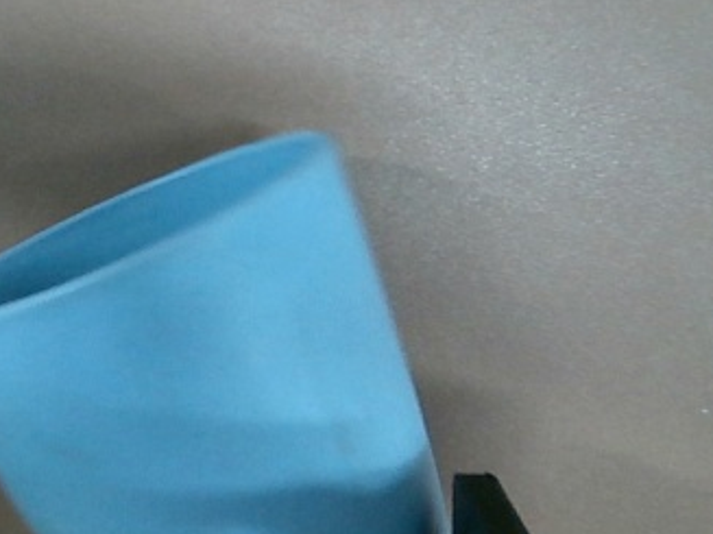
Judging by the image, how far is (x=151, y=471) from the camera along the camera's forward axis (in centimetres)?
12.2

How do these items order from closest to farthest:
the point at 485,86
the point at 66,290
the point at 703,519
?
the point at 66,290
the point at 485,86
the point at 703,519

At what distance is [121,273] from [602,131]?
0.114 metres

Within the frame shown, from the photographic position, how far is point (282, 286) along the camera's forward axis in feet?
0.403

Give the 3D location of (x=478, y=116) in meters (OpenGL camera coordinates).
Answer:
(0.025, 0.032, -0.180)

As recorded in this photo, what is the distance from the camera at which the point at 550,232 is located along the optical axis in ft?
0.611

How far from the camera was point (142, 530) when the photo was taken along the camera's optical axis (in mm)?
126

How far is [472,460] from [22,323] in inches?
4.45

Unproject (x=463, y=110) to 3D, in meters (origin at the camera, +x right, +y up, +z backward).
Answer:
(0.022, 0.033, -0.180)

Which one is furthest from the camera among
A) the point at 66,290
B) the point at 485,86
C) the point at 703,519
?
the point at 703,519

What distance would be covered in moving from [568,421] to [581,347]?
0.055 feet

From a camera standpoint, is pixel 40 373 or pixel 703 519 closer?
pixel 40 373

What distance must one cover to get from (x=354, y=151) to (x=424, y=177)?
0.63 inches

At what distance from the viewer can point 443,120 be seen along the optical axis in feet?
0.589

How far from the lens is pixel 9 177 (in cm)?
17.3

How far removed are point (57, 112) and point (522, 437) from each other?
123mm

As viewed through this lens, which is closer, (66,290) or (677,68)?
(66,290)

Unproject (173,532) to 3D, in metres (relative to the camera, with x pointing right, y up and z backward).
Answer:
(-0.027, -0.039, -0.126)

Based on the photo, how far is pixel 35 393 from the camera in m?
0.118

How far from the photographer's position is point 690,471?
7.86 inches

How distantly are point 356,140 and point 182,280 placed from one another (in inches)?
2.91

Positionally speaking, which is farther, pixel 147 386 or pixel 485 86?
pixel 485 86

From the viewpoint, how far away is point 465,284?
0.187 metres
